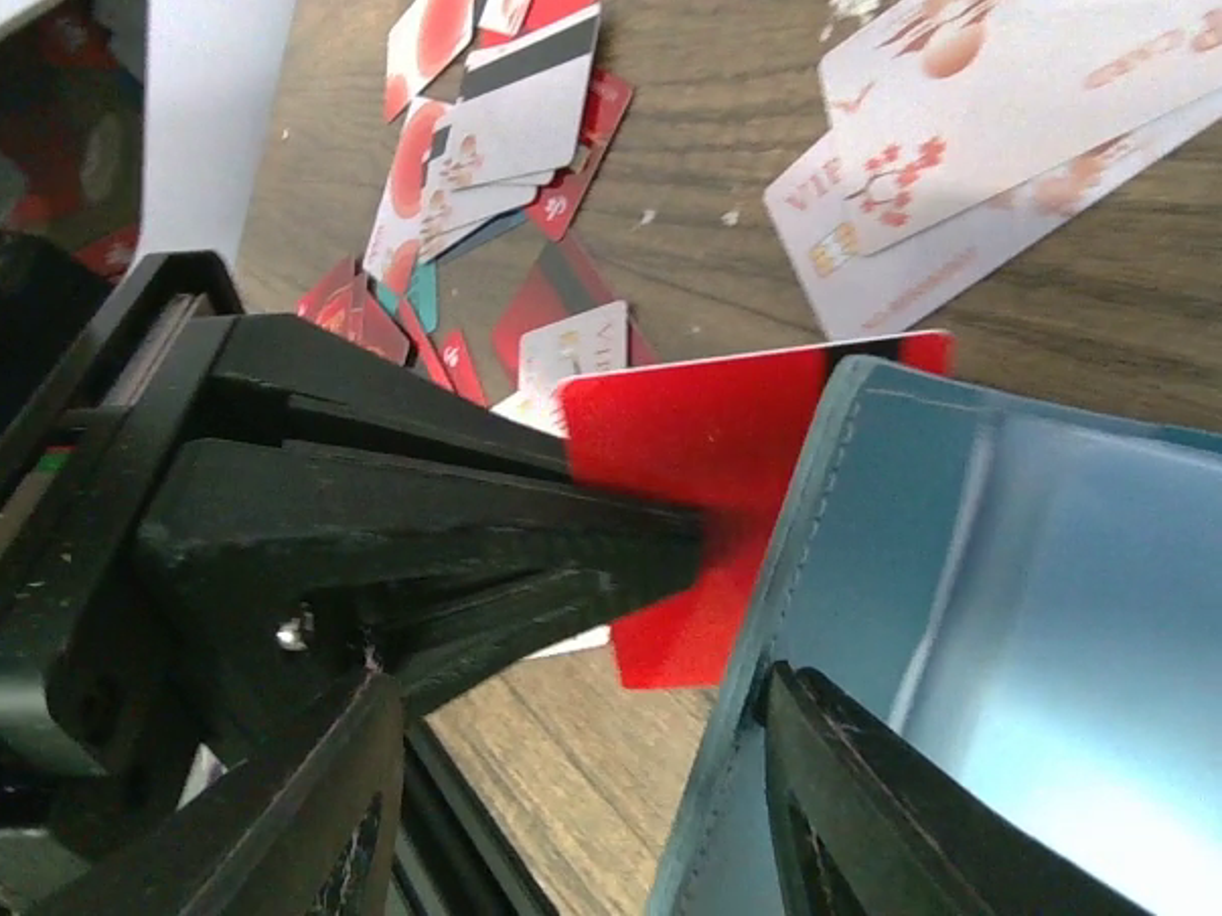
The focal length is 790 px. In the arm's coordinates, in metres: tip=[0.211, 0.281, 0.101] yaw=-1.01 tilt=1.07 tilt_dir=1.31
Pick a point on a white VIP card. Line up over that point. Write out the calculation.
White VIP card: pixel (1034, 53)
Where the gripper would land: (895, 691)
Error right in the image ≈ 0.035 m
Error up in the image ≈ 0.117 m
Image right, in the arm's axes = (cos(yaw), sin(yaw)) = (cos(-1.01), sin(-1.01)) = (0.532, -0.847)
Image up, in the arm's axes = (-sin(yaw), cos(yaw)) = (0.847, 0.532)
Move = error right × image right + error up × image up = 0.035 × (0.532, -0.847) + 0.117 × (0.847, 0.532) = (0.118, 0.033) m
Target = tip + move = (0.211, 0.281) + (0.118, 0.033) = (0.329, 0.314) m
Distance to move = √(0.118² + 0.033²) = 0.123 m
Lined up before the move (within 0.02 m)? 0.123 ≥ 0.02, so no
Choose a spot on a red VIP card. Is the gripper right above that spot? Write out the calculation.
Red VIP card: pixel (558, 201)
Where the gripper would land: (895, 691)
Error right in the image ≈ -0.111 m
Error up in the image ≈ 0.152 m
Image right, in the arm's axes = (cos(yaw), sin(yaw)) = (cos(-1.01), sin(-1.01)) = (0.532, -0.847)
Image up, in the arm's axes = (-sin(yaw), cos(yaw)) = (0.847, 0.532)
Move = error right × image right + error up × image up = -0.111 × (0.532, -0.847) + 0.152 × (0.847, 0.532) = (0.070, 0.175) m
Target = tip + move = (0.211, 0.281) + (0.070, 0.175) = (0.281, 0.456) m
Distance to move = √(0.070² + 0.175²) = 0.188 m
Lined up (within 0.02 m)? 0.188 ≥ 0.02, so no
